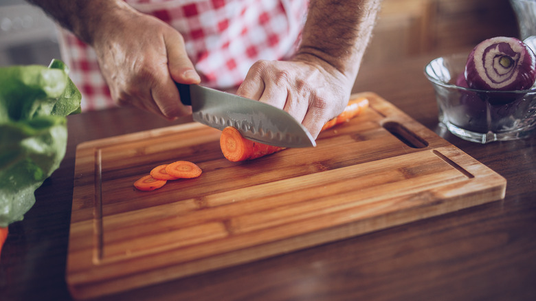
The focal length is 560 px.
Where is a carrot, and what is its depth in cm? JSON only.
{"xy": [258, 149], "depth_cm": 57.3}
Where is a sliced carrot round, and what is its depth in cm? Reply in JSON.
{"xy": [183, 170], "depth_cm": 55.8}
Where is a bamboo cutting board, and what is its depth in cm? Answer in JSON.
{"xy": [255, 196], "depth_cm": 51.6}
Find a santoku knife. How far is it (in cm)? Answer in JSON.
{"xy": [245, 116], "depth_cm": 56.1}
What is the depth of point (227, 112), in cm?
57.9
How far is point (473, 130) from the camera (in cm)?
59.9
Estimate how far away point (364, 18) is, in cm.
63.5
